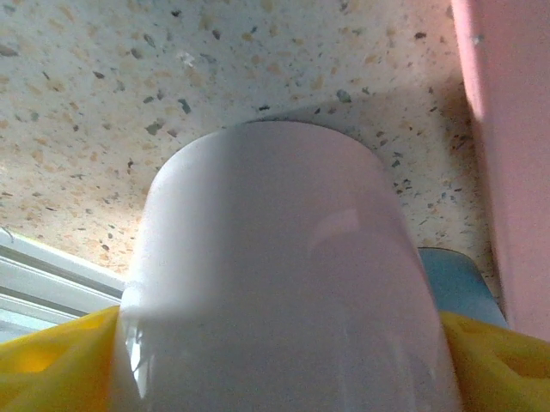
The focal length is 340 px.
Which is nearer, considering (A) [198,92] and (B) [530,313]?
(A) [198,92]

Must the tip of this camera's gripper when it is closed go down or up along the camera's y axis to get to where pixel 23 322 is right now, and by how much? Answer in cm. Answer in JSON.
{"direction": "down", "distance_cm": 2.2}

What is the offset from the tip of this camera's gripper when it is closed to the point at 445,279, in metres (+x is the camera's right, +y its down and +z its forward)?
(0.065, -0.006, 0.035)

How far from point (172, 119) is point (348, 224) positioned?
0.05m

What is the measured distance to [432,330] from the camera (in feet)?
0.23

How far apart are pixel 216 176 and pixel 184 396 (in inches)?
1.73

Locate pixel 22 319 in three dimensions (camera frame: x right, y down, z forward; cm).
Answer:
(-12.0, 5.4, 15.7)

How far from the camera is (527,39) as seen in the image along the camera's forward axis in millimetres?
70

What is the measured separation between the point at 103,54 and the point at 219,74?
0.02m

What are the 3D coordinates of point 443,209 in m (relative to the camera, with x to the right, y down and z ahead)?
(0.058, 0.001, 0.115)

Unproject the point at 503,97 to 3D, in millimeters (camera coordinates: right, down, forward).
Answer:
(55, -26, 80)

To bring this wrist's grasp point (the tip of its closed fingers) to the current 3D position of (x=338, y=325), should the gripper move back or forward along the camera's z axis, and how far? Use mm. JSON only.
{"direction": "back", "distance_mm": 33}

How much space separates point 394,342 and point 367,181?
0.124ft

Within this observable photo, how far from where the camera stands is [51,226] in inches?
4.33

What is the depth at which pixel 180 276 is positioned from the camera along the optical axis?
6.6 cm

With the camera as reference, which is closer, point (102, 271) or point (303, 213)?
point (303, 213)

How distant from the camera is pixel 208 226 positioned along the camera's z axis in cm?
7.0

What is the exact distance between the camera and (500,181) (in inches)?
4.03

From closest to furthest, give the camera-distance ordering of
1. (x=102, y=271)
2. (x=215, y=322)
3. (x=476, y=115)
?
(x=215, y=322) < (x=476, y=115) < (x=102, y=271)

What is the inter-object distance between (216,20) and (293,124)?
2.9 centimetres

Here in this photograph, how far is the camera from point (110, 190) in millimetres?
99

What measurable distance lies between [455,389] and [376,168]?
0.05m

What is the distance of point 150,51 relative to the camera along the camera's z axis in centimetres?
7.0

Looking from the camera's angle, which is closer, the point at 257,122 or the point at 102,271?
the point at 257,122

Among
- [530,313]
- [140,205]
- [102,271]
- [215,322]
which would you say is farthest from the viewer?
[530,313]

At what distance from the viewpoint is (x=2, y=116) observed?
7.9 centimetres

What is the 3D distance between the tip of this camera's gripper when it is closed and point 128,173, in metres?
0.06
